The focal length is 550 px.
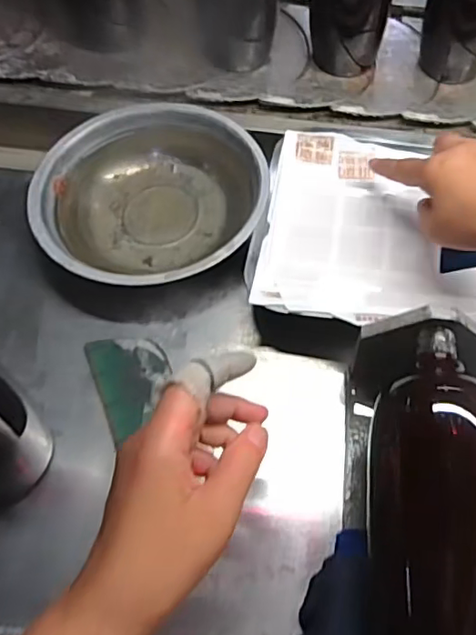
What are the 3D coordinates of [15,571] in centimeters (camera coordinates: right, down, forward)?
(-14.8, 17.2, 43.9)

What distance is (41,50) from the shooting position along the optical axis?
0.646 m

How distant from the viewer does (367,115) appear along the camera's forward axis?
564 mm

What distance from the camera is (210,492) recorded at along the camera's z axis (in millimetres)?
305

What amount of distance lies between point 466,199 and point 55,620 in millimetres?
323

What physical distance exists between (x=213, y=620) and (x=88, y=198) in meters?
0.369

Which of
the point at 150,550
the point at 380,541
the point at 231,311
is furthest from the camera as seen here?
the point at 231,311

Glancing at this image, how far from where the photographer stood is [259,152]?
519 millimetres

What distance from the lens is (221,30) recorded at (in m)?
0.572

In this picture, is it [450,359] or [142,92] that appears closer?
[450,359]

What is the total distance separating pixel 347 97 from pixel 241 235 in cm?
22.9

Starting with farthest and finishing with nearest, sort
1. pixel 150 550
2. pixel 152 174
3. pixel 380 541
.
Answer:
pixel 152 174, pixel 380 541, pixel 150 550

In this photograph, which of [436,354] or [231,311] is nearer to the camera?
[436,354]

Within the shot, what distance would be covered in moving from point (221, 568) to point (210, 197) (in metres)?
0.322

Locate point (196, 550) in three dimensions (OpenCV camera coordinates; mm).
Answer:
(-17, 113, 297)

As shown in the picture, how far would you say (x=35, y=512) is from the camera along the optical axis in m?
0.452

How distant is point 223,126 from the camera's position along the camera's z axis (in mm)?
535

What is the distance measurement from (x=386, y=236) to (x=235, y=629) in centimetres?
31.2

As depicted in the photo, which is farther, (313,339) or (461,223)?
(313,339)

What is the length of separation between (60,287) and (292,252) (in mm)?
215

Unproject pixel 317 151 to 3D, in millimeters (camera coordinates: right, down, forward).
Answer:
(78, -163, 515)

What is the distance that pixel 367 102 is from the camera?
57.0 cm

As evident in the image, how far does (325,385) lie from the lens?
547 millimetres
